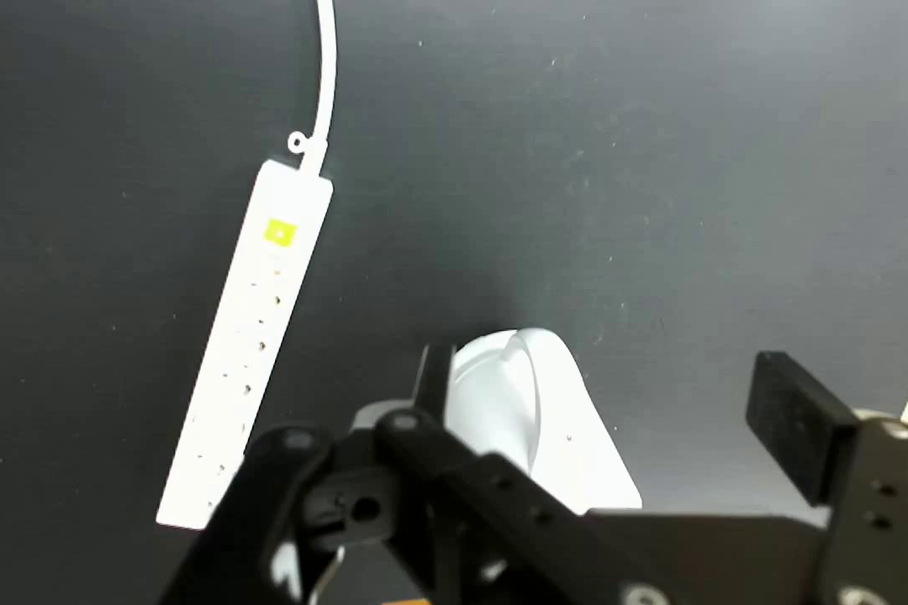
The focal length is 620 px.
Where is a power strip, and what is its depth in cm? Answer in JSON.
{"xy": [245, 344], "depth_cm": 48.0}
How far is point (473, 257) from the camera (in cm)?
51.2
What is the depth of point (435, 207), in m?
0.487
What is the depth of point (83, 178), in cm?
42.7
